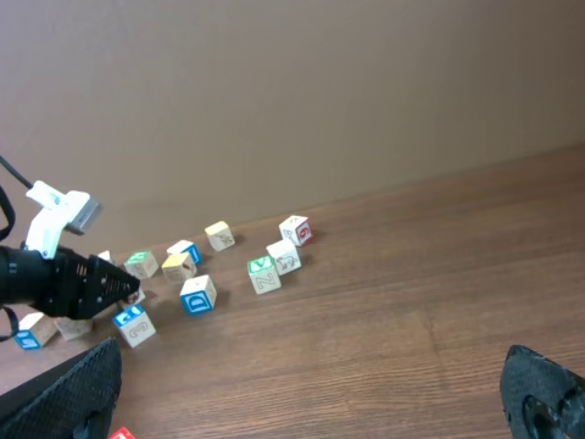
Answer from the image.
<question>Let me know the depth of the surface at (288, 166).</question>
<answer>0.61 metres.</answer>
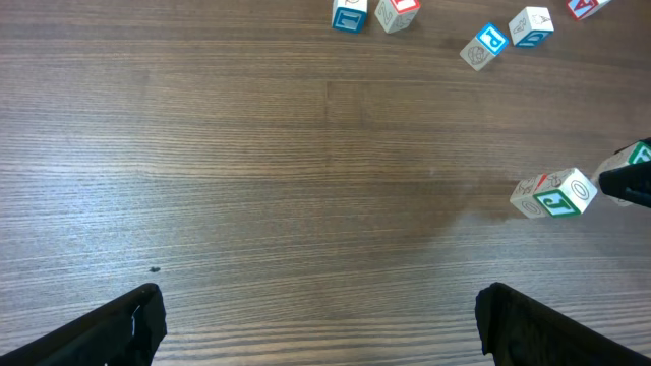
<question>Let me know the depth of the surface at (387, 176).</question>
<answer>0.32 metres.</answer>
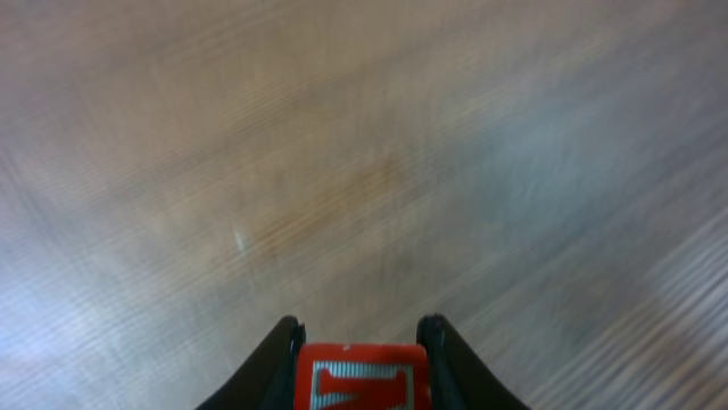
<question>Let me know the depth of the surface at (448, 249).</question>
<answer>0.19 metres.</answer>
